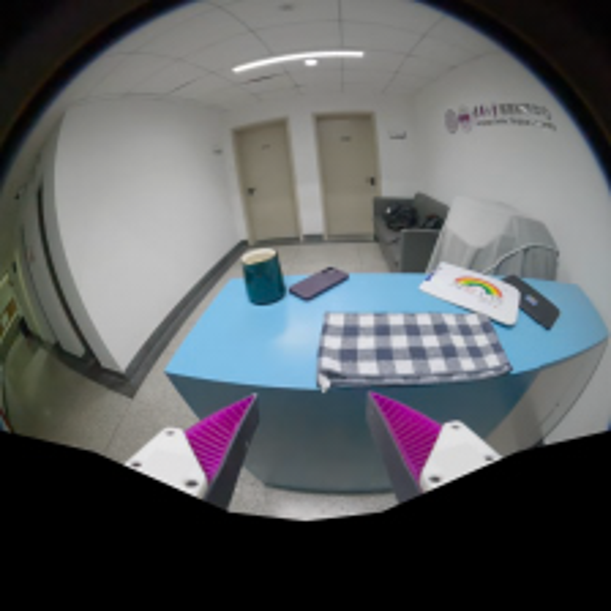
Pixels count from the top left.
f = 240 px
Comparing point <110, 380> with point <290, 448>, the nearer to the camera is point <290, 448>.
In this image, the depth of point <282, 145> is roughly 10.5 feet.
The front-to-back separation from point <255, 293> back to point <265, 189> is 10.0 feet.
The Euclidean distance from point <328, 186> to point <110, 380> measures 12.7 feet.
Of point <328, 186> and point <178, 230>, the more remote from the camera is point <328, 186>.
